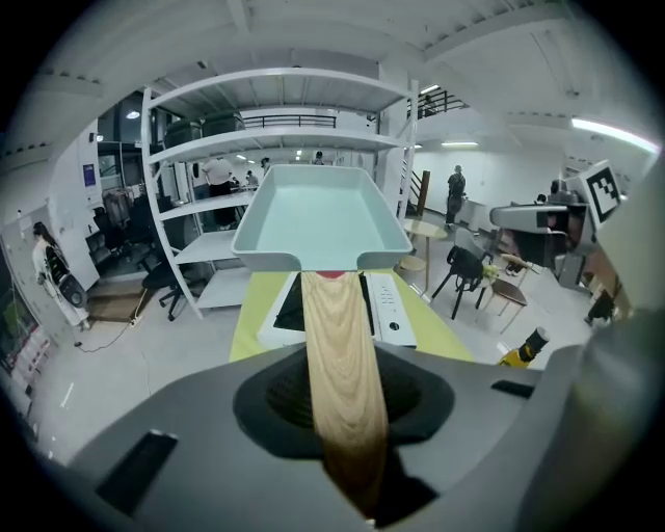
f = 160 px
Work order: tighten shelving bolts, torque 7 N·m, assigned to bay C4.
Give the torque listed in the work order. 7 N·m
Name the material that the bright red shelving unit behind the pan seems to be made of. The shelving unit is white, not red, and it looks like metal.
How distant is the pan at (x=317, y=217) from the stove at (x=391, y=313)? 0.281 m
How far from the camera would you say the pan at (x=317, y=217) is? 0.190 m
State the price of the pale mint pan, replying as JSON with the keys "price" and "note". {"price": null, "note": "The price can't be told from the photo."}
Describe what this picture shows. A wide-angle view of an indoor workspace shows a pale mint rectangular pan with a wood-grain handle in front of the camera, with white shelving, chairs and several people in the background.
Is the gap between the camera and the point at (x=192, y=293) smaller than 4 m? Yes
